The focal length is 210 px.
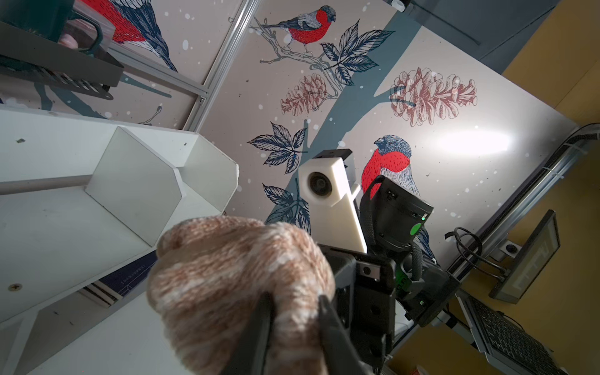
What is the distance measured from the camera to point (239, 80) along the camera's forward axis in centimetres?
75.4

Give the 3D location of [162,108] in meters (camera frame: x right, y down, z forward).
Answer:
(-0.445, -0.231, 0.698)

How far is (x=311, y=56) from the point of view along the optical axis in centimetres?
69.2

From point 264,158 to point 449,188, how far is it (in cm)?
61.0

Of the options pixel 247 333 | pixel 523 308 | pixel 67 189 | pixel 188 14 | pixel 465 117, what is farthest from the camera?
pixel 523 308

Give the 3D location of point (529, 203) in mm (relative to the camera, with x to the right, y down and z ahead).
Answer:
(648, 54, 584)

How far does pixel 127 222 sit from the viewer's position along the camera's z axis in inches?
12.21

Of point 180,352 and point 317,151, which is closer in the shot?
point 180,352

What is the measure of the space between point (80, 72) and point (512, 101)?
3.198 ft

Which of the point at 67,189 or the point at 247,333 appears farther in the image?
the point at 67,189

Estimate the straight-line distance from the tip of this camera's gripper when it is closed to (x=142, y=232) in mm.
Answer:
311

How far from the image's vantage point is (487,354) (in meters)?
0.50

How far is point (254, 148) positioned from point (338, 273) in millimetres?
689

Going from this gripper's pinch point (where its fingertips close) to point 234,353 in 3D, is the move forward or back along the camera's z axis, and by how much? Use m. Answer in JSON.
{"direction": "back", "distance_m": 0.031}

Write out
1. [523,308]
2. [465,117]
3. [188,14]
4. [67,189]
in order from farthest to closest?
[523,308]
[465,117]
[188,14]
[67,189]

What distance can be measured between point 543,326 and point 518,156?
0.52 m

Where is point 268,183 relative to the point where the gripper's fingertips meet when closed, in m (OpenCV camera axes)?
(-0.103, -0.051, 0.684)

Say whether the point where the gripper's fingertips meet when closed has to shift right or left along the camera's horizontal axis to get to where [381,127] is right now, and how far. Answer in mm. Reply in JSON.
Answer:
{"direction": "right", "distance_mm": 272}

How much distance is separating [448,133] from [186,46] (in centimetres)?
82.4

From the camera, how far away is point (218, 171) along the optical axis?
1.575 ft

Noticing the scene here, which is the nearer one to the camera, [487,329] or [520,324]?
[487,329]

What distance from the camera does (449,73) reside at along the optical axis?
0.62 metres

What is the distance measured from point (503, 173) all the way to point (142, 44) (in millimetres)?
1043

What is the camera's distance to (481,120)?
0.61 meters

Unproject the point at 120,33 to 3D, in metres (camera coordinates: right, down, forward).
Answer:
(-0.402, -0.320, 0.479)

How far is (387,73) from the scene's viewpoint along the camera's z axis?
65.1 cm

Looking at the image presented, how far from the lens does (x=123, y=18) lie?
18.37 inches
